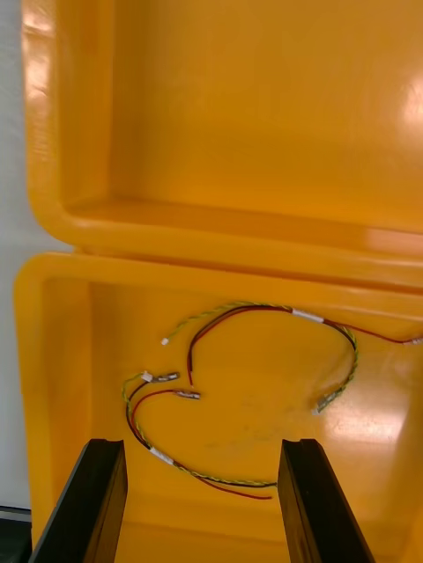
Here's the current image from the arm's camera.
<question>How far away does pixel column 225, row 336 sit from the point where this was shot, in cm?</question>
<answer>26.3</answer>
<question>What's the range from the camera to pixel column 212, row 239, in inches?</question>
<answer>6.9</answer>
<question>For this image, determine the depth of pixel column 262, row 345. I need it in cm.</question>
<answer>26.4</answer>
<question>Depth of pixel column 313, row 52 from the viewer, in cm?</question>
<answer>20.0</answer>
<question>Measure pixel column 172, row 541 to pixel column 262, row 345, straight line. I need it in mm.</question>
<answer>221</answer>
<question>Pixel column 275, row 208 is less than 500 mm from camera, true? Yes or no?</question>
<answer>Yes</answer>
